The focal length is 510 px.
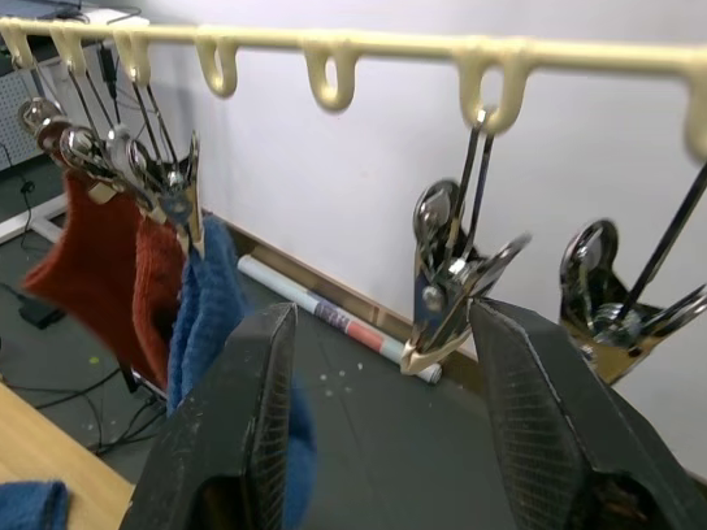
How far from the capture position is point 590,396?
0.222 feet

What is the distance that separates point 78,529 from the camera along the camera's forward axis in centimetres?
30.2

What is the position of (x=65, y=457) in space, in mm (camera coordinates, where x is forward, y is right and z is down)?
(333, -194, 130)

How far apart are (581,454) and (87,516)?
34.2 cm

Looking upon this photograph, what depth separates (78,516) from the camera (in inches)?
12.14

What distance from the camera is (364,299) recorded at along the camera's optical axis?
1.33m

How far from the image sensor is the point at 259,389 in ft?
0.23

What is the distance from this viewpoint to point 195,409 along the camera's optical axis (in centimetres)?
6.8

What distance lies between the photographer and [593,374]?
0.234 ft

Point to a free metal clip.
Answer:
(450, 282)

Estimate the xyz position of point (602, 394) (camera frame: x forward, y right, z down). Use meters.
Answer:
(0.068, 0.033, 0.017)

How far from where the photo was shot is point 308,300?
4.532ft
